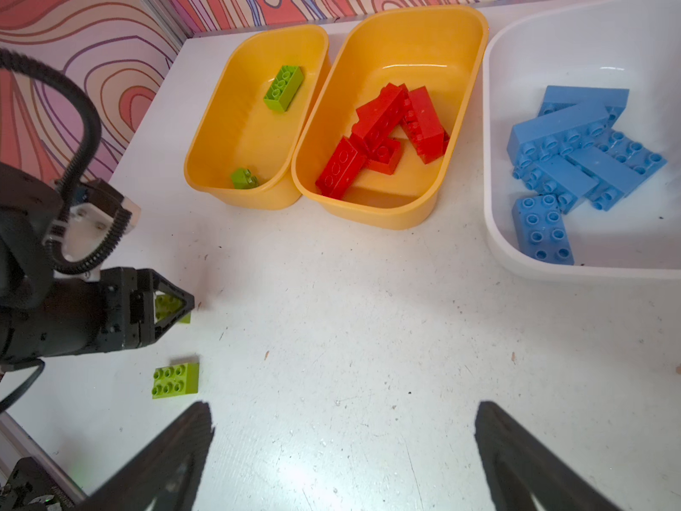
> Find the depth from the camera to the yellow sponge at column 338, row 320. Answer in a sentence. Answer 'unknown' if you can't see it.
unknown
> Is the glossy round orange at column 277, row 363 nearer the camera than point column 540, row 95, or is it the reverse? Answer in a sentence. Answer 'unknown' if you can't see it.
unknown
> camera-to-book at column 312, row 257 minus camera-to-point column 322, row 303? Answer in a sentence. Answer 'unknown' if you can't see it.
unknown
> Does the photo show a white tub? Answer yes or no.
Yes
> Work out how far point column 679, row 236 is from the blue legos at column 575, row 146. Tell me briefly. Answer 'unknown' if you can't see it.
10.7 cm
